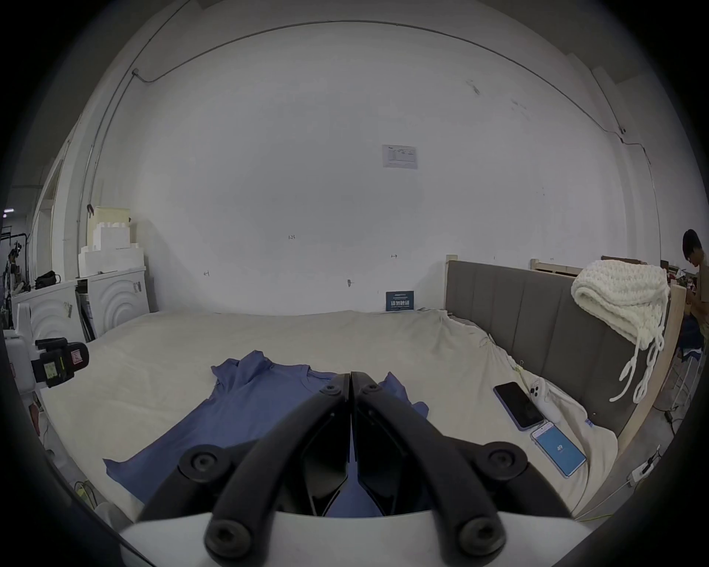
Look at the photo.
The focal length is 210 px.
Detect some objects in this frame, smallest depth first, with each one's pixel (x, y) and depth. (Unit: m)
- blue shirt: [249, 395], 0.460 m
- white paper notice: [398, 156], 1.141 m
- dark blue sign: [402, 300], 1.279 m

